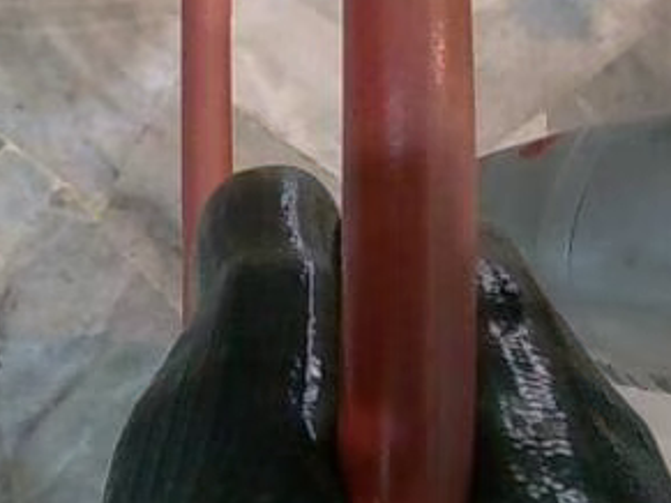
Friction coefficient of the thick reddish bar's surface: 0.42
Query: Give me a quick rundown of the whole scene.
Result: Two glossy dark gripper fingers sit at the bottom, one on each side of a thick reddish bar. A thinner reddish bar is behind on the left, and a pale grey rounded object is on the right. The background is a mottled grey and beige surface with faint diagonal lines.
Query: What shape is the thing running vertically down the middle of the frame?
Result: It's long, straight and roughly cylindrical, like a bar or tube.
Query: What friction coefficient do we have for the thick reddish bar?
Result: 0.42
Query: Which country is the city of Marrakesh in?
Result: Morocco
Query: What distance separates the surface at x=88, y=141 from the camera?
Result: 83.5cm.
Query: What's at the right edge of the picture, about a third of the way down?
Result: It's a smooth, pale grey rounded object, partly cut off by the edge of the frame.
